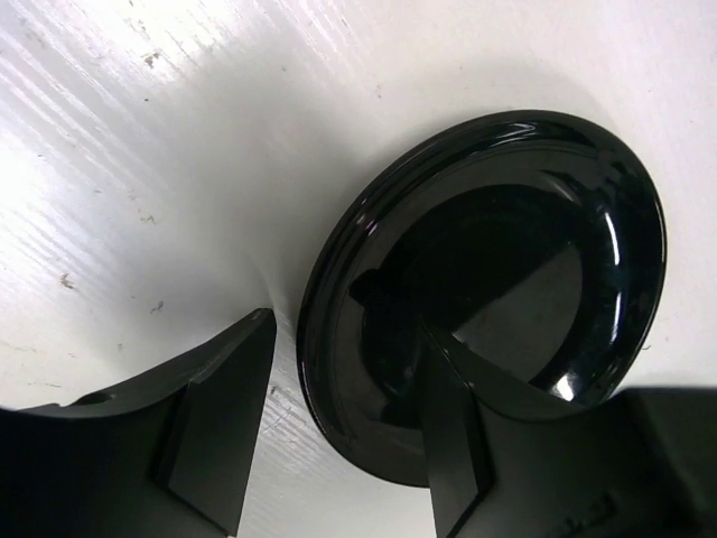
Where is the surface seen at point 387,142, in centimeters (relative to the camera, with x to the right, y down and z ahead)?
(0.9, -4.2, 14.1)

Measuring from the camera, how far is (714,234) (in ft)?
0.664

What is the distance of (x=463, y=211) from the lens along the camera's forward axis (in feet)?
0.497

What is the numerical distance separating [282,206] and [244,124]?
27 mm

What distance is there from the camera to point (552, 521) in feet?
0.163

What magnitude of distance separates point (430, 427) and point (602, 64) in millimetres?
139

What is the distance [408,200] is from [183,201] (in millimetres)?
69

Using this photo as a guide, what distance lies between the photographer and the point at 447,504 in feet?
0.293

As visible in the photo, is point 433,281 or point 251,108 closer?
point 251,108

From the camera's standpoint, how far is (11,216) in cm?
11.8

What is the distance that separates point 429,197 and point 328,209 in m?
0.033

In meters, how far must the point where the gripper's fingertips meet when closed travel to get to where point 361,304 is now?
0.011

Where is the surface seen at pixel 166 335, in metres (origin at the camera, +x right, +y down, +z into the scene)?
(-0.062, 0.020, 0.142)

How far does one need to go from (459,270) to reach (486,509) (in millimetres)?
101

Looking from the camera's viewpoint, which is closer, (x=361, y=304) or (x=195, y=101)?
(x=195, y=101)

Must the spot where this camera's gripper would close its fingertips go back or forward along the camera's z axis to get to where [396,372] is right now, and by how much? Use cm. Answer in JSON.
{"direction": "forward", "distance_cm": 2.0}

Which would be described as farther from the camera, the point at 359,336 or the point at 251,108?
the point at 359,336

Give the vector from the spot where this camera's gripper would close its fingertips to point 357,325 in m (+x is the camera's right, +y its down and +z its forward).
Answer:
(0.006, 0.002, 0.009)

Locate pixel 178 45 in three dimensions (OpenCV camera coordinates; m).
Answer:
(-0.048, -0.060, 0.116)

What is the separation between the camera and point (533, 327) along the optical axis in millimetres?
180

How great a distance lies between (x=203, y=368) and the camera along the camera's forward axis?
9.4 centimetres

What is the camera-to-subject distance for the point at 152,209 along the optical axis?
0.128 m

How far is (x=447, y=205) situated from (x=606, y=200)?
0.064 m

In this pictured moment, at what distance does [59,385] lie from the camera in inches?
5.44

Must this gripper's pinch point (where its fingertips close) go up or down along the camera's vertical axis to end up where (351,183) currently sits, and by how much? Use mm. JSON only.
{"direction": "up", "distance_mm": 46}
